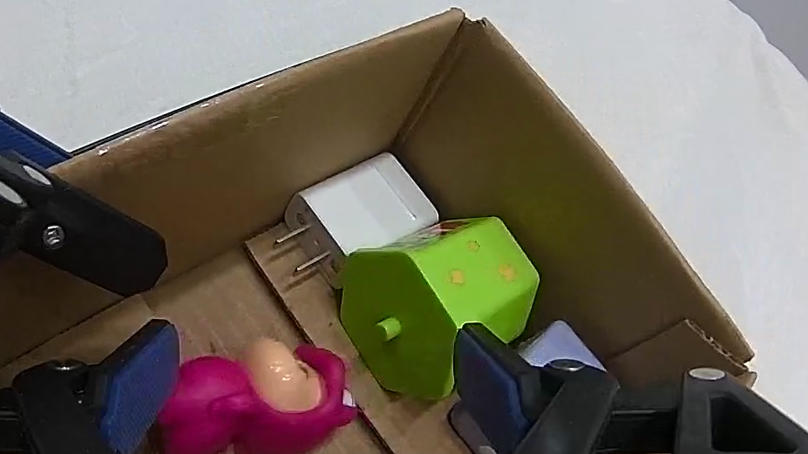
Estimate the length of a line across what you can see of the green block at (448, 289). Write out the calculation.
Real span ≈ 6.8 cm
Endpoints: (360, 352), (515, 242)
Span in the image = √((515 − 360)² + (352 − 242)²) = 190 px
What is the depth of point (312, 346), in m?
0.21
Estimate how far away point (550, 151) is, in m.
0.21
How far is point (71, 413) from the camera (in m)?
0.08
